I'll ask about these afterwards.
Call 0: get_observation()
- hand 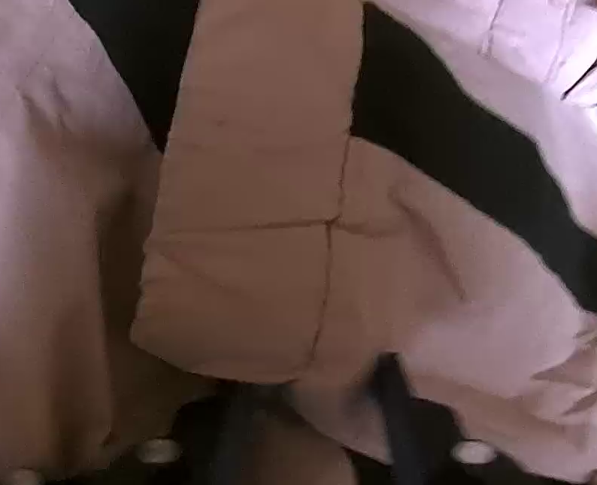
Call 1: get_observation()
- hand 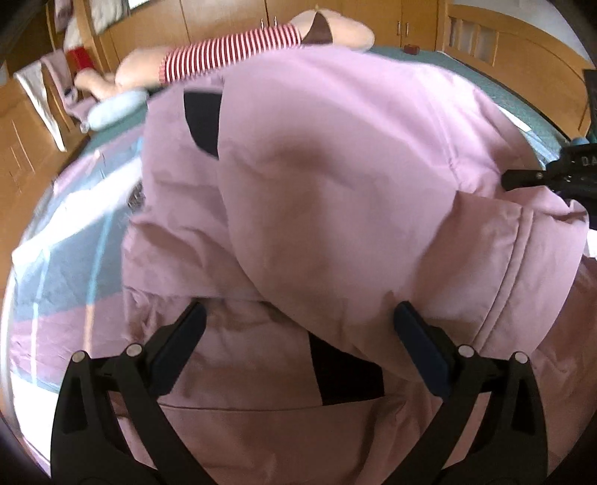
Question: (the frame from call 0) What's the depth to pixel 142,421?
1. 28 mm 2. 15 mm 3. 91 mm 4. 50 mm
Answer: 3

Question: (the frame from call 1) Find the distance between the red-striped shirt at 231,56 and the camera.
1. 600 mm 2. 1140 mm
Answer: 1

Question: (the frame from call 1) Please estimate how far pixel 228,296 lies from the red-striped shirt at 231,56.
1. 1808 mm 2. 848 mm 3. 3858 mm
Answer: 2

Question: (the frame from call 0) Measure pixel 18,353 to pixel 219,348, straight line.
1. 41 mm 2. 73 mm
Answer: 1

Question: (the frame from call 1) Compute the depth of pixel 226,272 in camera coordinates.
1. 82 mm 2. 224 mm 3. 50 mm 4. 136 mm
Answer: 4

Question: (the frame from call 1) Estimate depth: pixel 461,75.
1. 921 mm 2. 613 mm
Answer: 2

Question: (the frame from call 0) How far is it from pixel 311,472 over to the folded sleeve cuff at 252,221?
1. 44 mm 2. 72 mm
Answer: 2

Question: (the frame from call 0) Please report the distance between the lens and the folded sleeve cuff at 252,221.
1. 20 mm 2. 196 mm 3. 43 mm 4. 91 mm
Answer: 4

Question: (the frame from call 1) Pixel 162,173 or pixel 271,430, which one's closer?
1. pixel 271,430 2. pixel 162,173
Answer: 1

